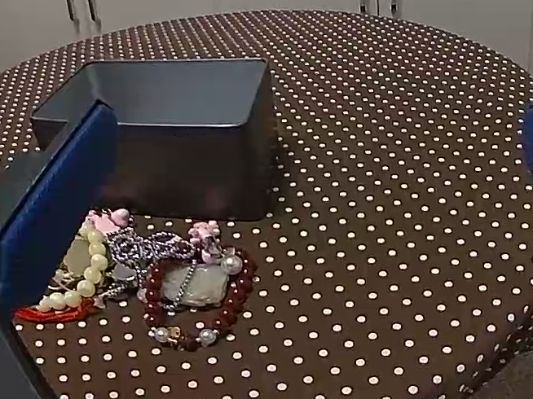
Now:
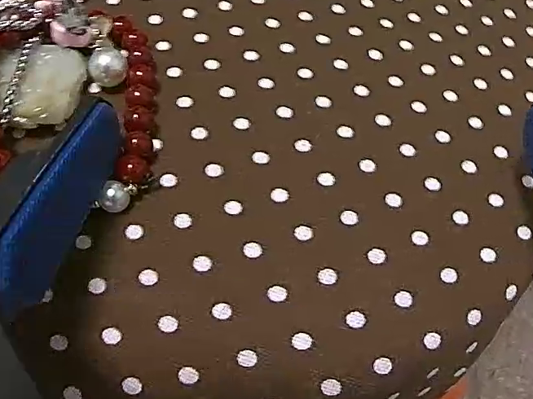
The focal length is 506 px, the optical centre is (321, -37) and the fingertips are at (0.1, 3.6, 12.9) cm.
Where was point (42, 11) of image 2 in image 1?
[195, 244]
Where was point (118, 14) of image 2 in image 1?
[240, 246]
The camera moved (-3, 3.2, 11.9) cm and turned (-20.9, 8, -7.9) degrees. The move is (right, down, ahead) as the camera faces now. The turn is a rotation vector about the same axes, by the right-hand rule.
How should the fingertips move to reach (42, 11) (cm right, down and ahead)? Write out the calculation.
Same point in image 1: (195, 244)
Lens distortion: large, but it has little effect on this depth
With the camera's turn undone = (195, 244) rotated by (20.9, -8, 7.9) degrees = (113, 21)
Disparity in x = 113 - 42 = 71 px
Pixels from centre = 113 - 321 = -208 px
Depth = (focal length * move right - pixels from centre * move ahead) / disparity = (506 * (-3) - (-208) * 11.9) / 71 = (-1518 - (-2475.2)) / 71 = 957.2 / 71 = 13.5 cm
Right of the camera ≈ -8.4 cm
Down from the camera ≈ 1.5 cm
From the fingertips = (right, down, depth) - fingertips = (-8.4, 1.5, 13.5) - (0.1, 3.6, 12.9) = (-8.5, -2.1, 0.6) cm
Would the fingertips close on that exact spot? no
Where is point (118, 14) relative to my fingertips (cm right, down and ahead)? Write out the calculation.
Same point in image 1: (240, 246)
Lens distortion: too large to triangulate
Depth by eye ≈ 15.2 cm
Right of the camera ≈ -6.5 cm
Down from the camera ≈ 1.6 cm
From the fingertips = (right, down, depth) - fingertips = (-6.5, 1.6, 15.2) - (0.1, 3.6, 12.9) = (-6.6, -2.0, 2.3) cm
Would the fingertips close on that exact spot? no
